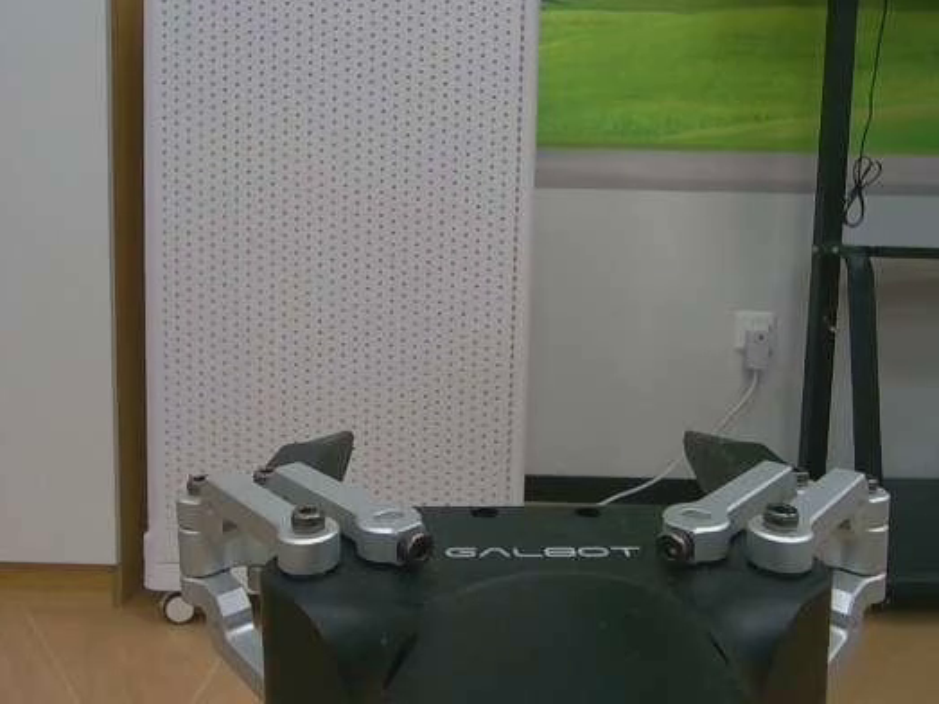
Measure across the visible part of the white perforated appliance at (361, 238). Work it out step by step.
Physical size ~ 53.8 cm
Edge pixels: (148, 238), (526, 238)
Apparent size = 526 - 148 = 378 px
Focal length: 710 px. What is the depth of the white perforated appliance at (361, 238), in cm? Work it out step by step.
Distance from the camera = focal length * physical size / apparent size = 710 * 53.8 / 378 = 101.1 cm
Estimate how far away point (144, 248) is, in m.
1.089
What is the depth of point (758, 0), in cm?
147.6
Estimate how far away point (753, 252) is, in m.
1.522
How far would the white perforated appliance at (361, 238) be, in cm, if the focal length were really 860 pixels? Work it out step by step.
Distance from the camera = focal length * physical size / apparent size = 860 * 53.8 / 378 = 122.4 cm
